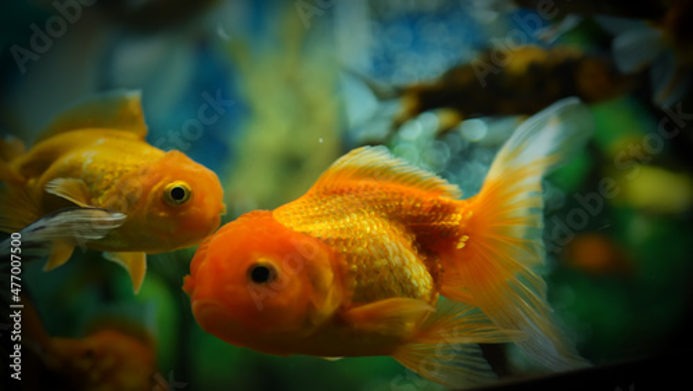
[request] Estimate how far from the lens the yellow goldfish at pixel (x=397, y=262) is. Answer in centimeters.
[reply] About 16.5 cm.
